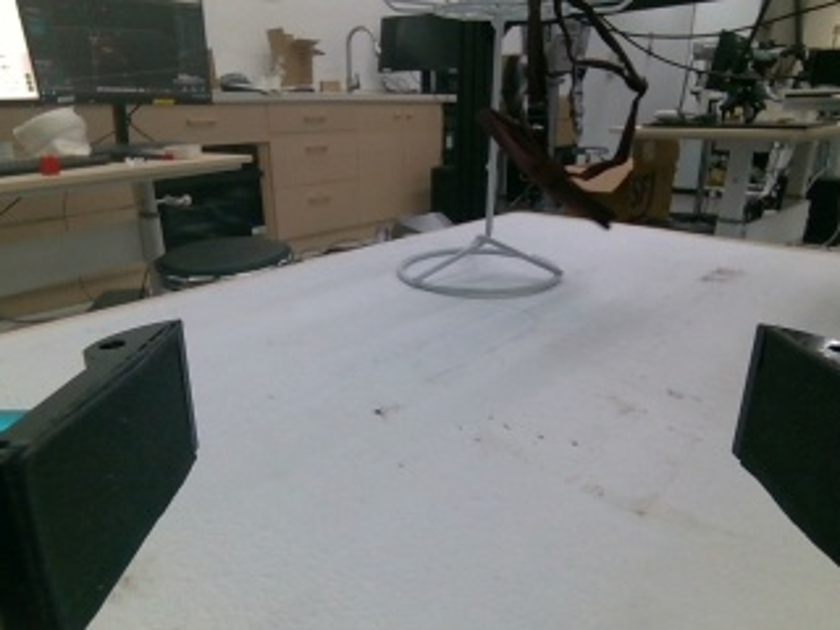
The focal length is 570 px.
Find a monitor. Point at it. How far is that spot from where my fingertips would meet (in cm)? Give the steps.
Where the fingertips would meet: at (459, 346), depth ≈ 11.2 cm
Monitor: at (119, 48), depth ≈ 169.3 cm
Ahead = object depth - fingertip depth = 169.3 - 11.2 = 158.1 cm
Right of the fingertips ≈ -86.7 cm
Down from the fingertips ≈ -79.9 cm
Total distance = √(ahead² + right² + down²) = √(158.1² + (-86.7)² + (-79.9)²) = 197.2 cm
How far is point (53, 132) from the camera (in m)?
1.561
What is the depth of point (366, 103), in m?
3.127
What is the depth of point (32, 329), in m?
0.372
